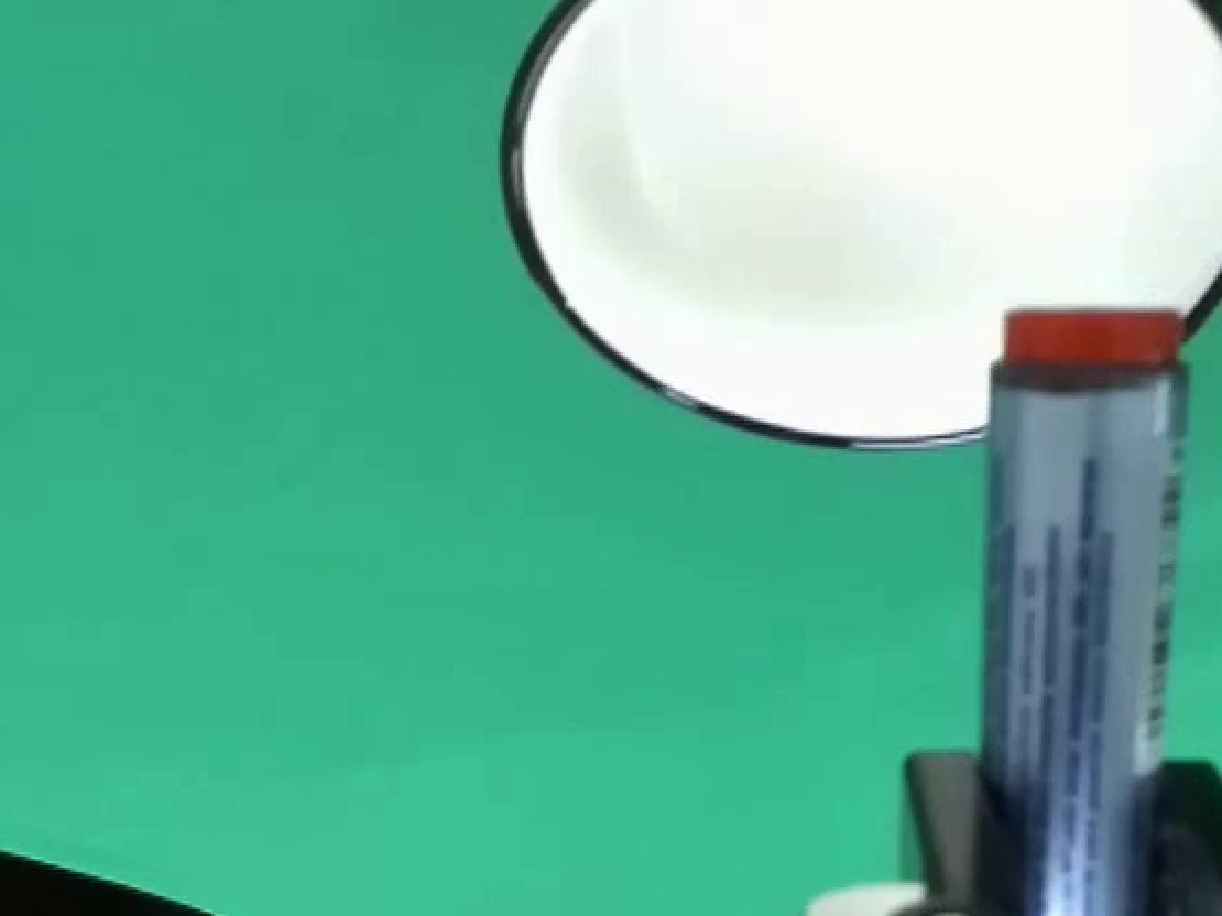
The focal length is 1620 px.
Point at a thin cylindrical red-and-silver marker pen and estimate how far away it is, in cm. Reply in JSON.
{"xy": [1084, 586], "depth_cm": 14.6}
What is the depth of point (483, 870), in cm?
60.3
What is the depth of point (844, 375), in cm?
23.4
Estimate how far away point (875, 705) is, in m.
0.475
